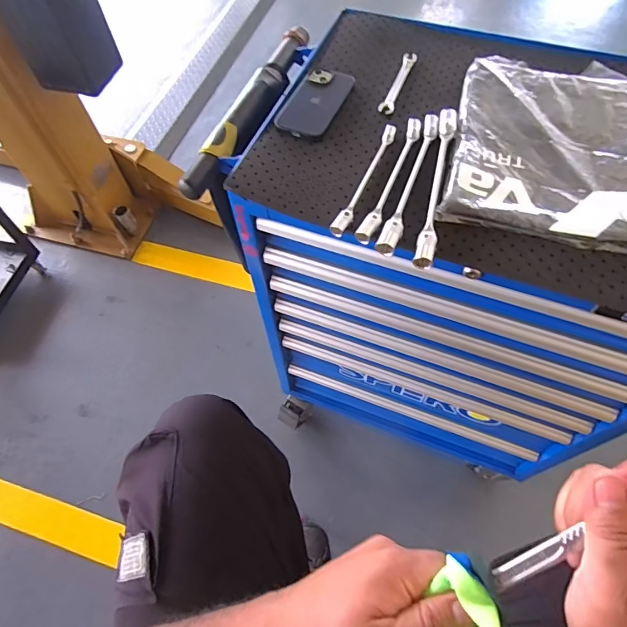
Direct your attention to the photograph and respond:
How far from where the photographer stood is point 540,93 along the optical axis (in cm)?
63.9

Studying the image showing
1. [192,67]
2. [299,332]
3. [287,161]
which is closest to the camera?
[287,161]

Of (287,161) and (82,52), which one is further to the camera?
(82,52)

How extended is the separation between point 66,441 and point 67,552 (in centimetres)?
32.8

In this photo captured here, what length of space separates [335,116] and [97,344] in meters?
1.287

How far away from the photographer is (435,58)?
0.721 meters

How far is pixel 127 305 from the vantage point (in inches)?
65.27

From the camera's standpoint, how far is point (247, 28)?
8.143ft

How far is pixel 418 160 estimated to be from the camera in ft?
1.941

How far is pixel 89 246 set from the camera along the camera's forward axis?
5.991 ft

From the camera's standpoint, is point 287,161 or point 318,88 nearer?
point 287,161

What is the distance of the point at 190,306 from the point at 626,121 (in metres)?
1.347

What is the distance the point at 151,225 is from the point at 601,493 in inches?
75.95

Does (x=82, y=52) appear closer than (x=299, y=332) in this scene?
No

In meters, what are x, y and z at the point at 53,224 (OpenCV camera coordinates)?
(-1.045, -0.359, 1.786)

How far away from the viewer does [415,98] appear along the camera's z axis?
0.678 meters

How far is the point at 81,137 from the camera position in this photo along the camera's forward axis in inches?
60.78

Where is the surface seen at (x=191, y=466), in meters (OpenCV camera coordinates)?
(-0.139, 0.175, 0.508)

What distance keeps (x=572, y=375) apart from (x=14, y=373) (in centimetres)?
166.7

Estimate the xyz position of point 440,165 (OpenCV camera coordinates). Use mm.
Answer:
(165, -193, 581)

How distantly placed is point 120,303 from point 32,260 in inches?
16.22

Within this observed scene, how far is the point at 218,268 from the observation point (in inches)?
63.76

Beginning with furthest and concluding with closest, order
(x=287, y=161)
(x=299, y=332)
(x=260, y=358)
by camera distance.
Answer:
(x=260, y=358)
(x=299, y=332)
(x=287, y=161)
